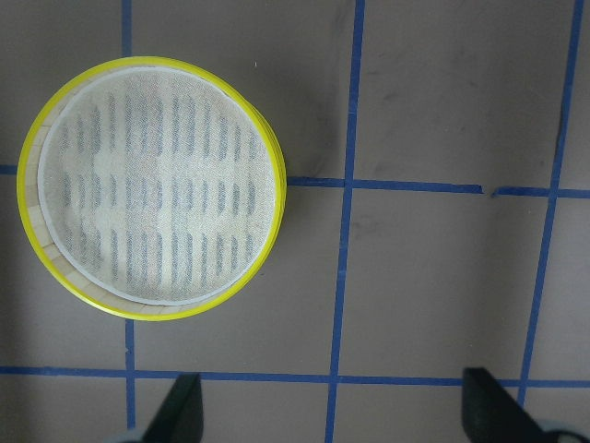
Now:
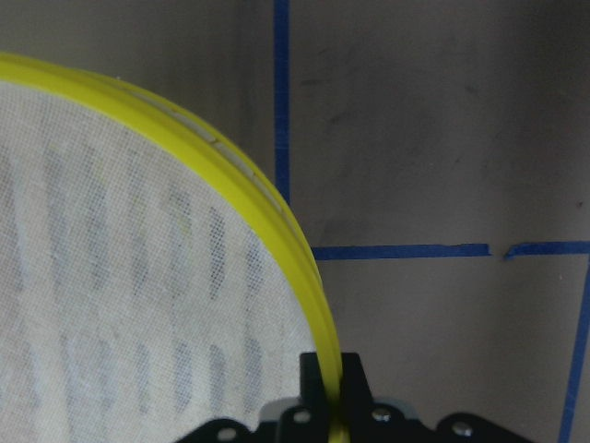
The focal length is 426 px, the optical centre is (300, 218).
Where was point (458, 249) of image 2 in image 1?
[462, 188]
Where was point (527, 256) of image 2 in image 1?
[507, 195]
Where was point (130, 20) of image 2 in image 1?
[268, 29]
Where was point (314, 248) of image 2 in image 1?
[367, 180]
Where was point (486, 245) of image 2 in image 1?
[480, 186]
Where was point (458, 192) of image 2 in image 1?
[463, 149]
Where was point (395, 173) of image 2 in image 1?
[423, 134]
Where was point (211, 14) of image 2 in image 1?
[317, 28]
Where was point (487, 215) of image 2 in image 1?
[481, 166]
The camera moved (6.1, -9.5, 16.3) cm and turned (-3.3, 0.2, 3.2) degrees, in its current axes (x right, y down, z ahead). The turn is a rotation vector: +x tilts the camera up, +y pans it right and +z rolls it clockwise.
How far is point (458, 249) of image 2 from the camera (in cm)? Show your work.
In image 1: (462, 188)
Lens distortion: small
Without the rotation = (462, 188) rotated by (3.3, -0.2, -3.2) degrees = (459, 154)
Parallax in y = 154 - 249 = -95 px
Pixels from centre = 154 - 218 = -64 px
Depth = (focal length * move down - pixels from centre * move ahead) / parallax = (426 * (-9.5) - (-64) * 16.3) / (-95) = (-4047 - (-1043.2)) / (-95) = -3003.8 / (-95) = 31.6 cm
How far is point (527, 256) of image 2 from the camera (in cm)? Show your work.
In image 1: (507, 195)
Lens distortion: small
Without the rotation = (507, 195) rotated by (3.3, -0.2, -3.2) degrees = (504, 159)
Parallax in y = 159 - 256 = -97 px
Pixels from centre = 159 - 218 = -59 px
Depth = (focal length * move down - pixels from centre * move ahead) / parallax = (426 * (-9.5) - (-59) * 16.3) / (-97) = (-4047 - (-961.7)) / (-97) = -3085.3 / (-97) = 31.8 cm
